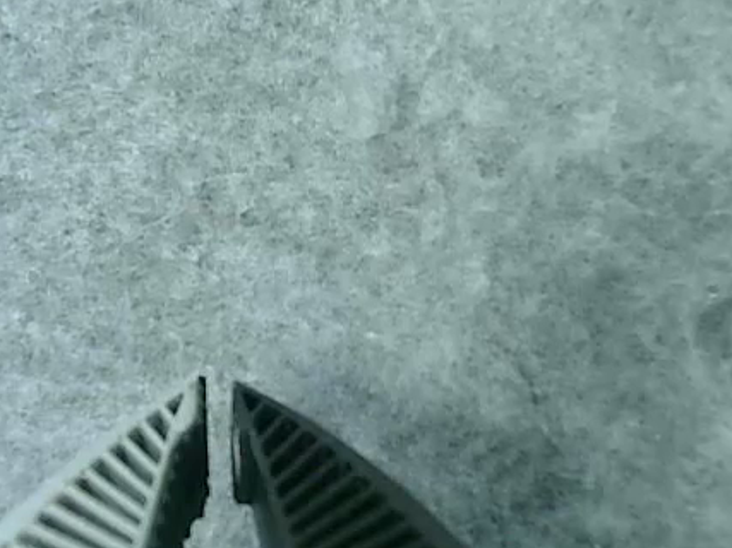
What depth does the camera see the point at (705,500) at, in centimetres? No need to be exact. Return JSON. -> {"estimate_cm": 15}
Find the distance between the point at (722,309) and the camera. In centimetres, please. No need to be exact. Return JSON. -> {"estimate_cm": 16}
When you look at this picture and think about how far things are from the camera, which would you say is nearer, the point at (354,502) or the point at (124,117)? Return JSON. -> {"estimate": "point at (354,502)"}
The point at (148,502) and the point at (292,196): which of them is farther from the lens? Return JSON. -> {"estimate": "point at (292,196)"}
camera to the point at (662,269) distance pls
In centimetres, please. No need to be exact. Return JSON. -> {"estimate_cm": 16}
